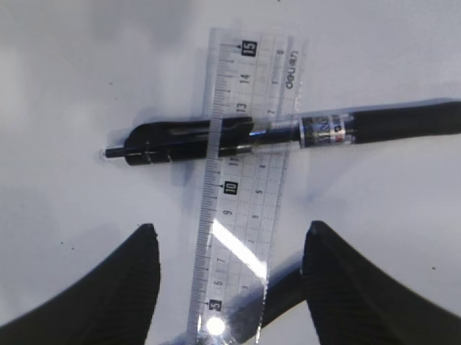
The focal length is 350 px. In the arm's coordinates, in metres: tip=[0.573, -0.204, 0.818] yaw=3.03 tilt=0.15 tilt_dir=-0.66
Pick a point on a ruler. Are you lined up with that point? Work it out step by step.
Ruler: at (242, 187)
Spot straight below the gripper: (232, 213)
Error right in the image ≈ 0.004 m
Error up in the image ≈ 0.010 m
Image right, in the arm's axes = (cos(yaw), sin(yaw)) = (cos(3.03), sin(3.03)) = (-0.994, 0.111)
Image up, in the arm's axes = (-sin(yaw), cos(yaw)) = (-0.111, -0.994)
Move = error right × image right + error up × image up = 0.004 × (-0.994, 0.111) + 0.010 × (-0.111, -0.994) = (-0.005, -0.009) m
Target = tip + move = (0.573, -0.204) + (-0.005, -0.009) = (0.568, -0.213) m
Distance to move = √((-0.005)² + (-0.009)²) = 0.010 m
Lined up (within 0.02 m)? 0.010 < 0.02, so yes
